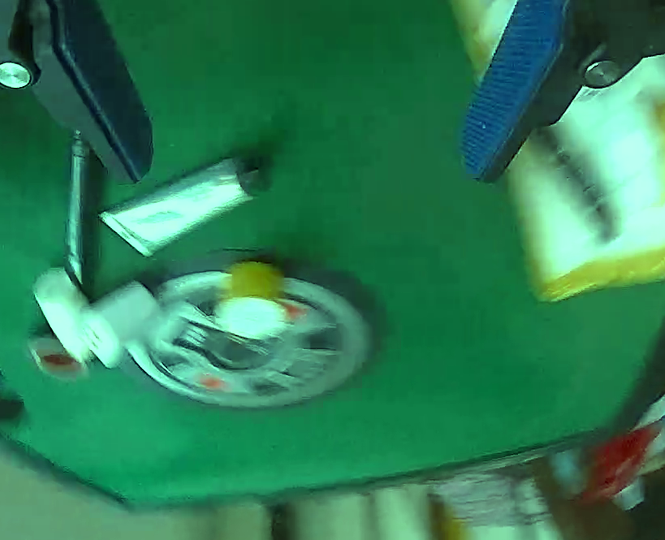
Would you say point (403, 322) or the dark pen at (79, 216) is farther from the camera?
point (403, 322)

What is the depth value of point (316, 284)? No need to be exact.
Point (316, 284) sits about 0.34 m away.

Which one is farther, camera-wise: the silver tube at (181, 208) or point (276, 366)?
I'd go with point (276, 366).

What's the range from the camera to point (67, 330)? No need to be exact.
About 0.30 m.

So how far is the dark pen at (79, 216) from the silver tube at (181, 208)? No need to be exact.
0.07 m

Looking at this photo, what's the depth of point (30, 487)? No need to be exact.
About 1.21 m.

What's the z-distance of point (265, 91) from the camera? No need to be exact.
Approximately 0.23 m.

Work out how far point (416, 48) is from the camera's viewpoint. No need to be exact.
0.22 m, roughly.

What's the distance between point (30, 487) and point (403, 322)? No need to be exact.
It's about 1.40 m.

